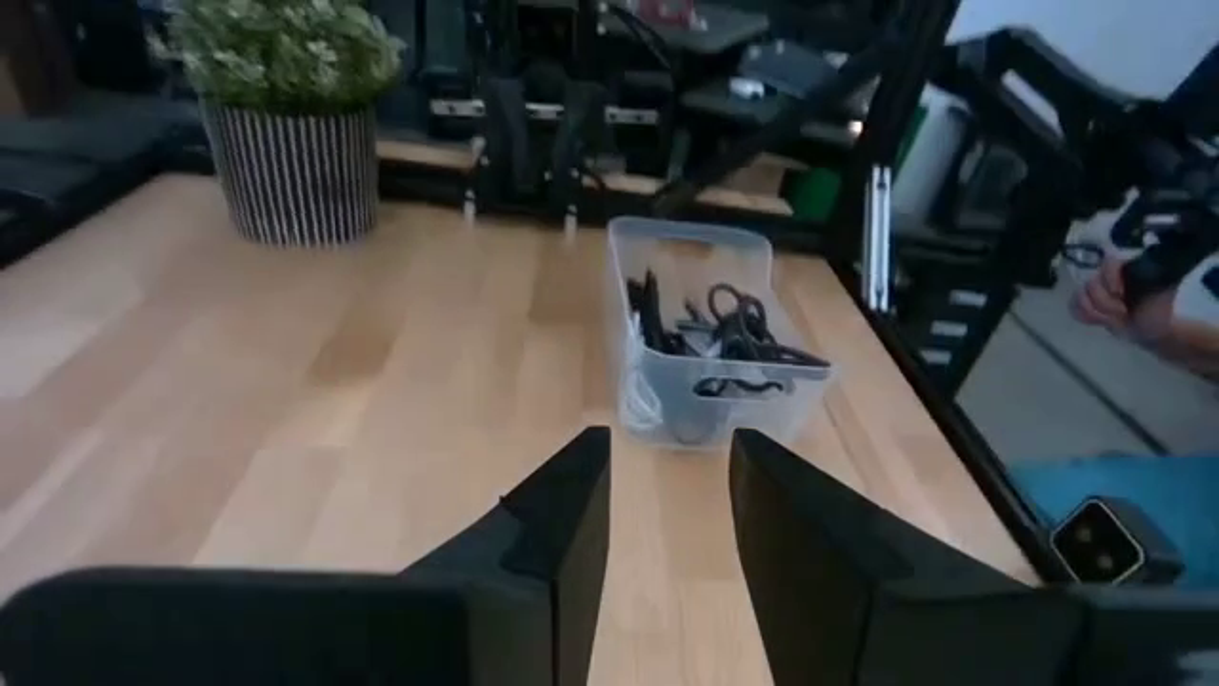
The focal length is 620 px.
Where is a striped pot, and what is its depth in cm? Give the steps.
Position in the image: (294, 161)
Edge pixels: (289, 117), (289, 244)
Size in pixels = 244 − 117 = 127 px
Actual size ≈ 11.2 cm
Depth = focal length × actual size ÷ size in pixels = 620 × 11.2 ÷ 127 = 54.7 cm
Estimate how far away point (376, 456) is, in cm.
37.0
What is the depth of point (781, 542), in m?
0.08
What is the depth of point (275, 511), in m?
0.33
